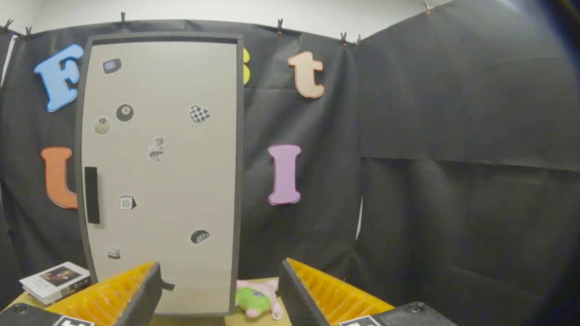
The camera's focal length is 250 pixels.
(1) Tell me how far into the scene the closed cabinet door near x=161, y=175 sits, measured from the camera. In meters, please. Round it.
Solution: Approx. 0.51 m.
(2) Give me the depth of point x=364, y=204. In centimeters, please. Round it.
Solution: Approx. 127 cm.
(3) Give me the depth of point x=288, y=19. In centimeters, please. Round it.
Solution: Approx. 124 cm.
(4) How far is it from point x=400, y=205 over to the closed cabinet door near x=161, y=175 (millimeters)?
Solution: Approx. 996 mm.
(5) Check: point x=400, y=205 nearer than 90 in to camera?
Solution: Yes.
